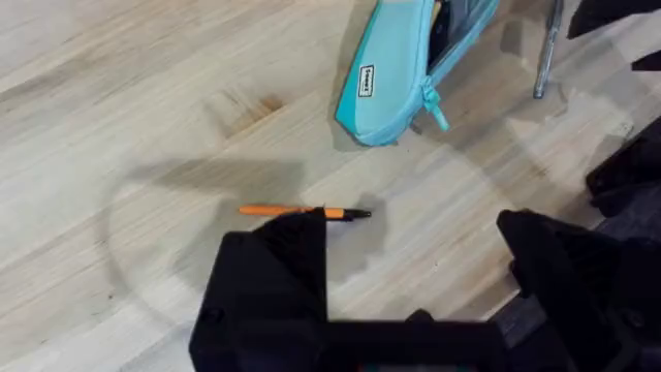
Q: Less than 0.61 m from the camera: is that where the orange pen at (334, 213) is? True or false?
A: True.
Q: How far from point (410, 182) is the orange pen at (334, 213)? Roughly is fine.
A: 0.10 m.
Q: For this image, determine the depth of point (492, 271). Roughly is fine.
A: 0.48 m.
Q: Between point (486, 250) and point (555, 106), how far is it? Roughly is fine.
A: 0.22 m.
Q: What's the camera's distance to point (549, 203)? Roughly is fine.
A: 0.51 m.
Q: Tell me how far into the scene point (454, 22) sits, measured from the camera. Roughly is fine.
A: 0.43 m.
